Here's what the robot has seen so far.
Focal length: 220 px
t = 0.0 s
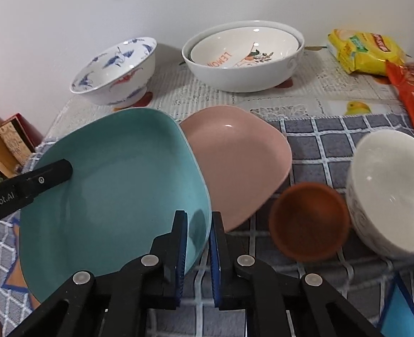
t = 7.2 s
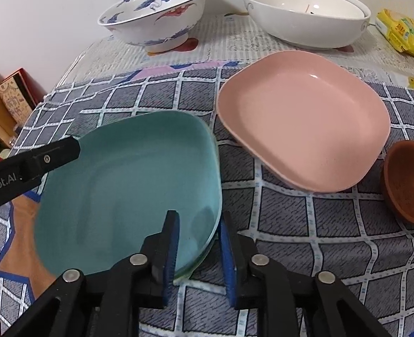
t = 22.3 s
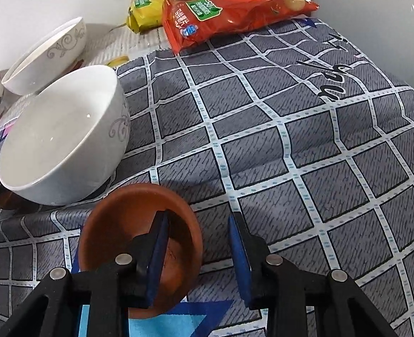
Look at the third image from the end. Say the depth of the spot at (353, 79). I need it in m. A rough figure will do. Approx. 0.30 metres
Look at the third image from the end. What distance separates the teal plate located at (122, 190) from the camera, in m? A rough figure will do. Approx. 0.16 metres
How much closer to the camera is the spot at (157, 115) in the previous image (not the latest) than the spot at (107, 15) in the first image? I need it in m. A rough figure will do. 0.17 metres
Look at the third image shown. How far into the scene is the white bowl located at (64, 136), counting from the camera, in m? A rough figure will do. Approx. 0.17 metres
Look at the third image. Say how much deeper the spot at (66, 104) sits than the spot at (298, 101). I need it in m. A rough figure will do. Approx. 0.03 metres
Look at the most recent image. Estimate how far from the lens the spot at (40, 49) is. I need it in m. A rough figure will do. Approx. 0.33 metres
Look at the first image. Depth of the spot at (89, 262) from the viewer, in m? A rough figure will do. Approx. 0.14 metres
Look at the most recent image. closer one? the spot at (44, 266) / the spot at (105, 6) The spot at (44, 266)
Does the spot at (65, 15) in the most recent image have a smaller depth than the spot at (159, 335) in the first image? No
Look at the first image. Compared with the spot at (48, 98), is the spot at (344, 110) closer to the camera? Yes
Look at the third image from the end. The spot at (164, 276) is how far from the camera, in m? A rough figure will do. Approx. 0.07 metres
